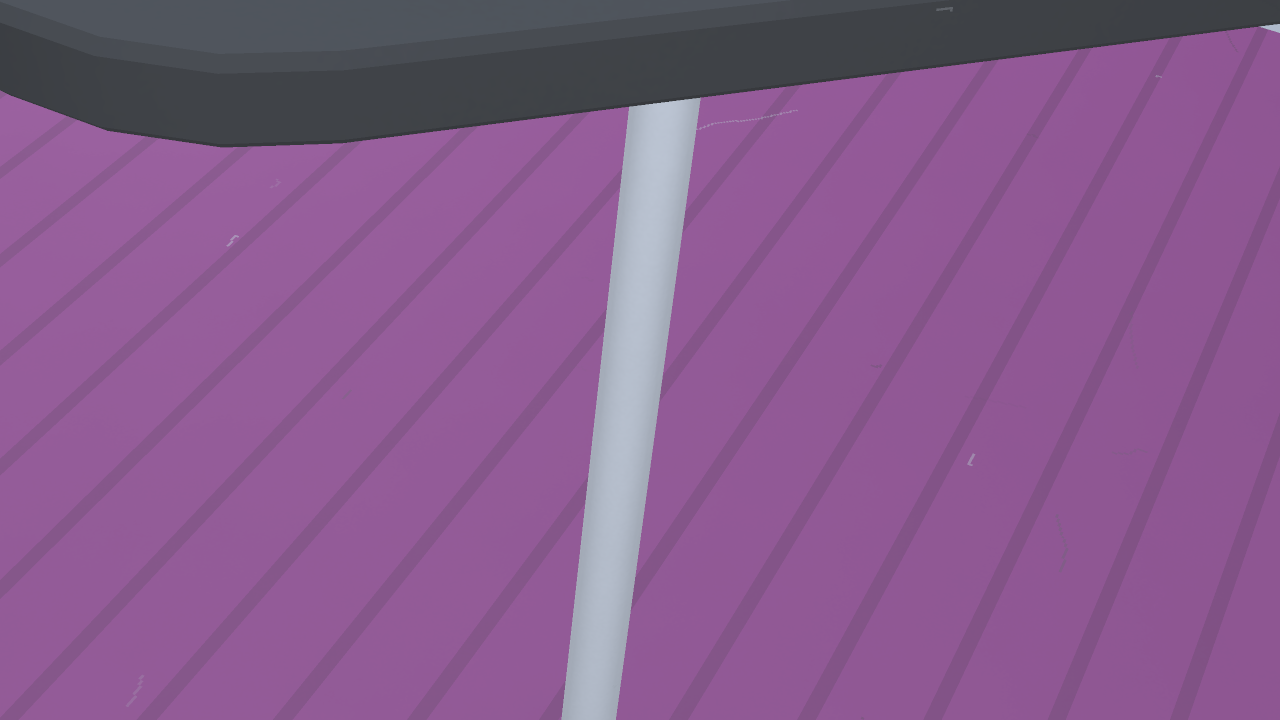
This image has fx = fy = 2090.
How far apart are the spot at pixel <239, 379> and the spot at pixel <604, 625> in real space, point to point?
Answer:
24.3 cm
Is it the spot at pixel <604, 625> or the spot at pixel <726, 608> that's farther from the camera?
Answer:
the spot at pixel <726, 608>
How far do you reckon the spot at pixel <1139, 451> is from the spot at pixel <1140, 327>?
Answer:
5.6 cm
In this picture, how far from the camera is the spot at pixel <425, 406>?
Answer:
56.1 cm
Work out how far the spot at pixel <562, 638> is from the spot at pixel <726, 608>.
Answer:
4.2 cm
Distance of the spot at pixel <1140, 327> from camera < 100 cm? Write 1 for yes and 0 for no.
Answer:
1
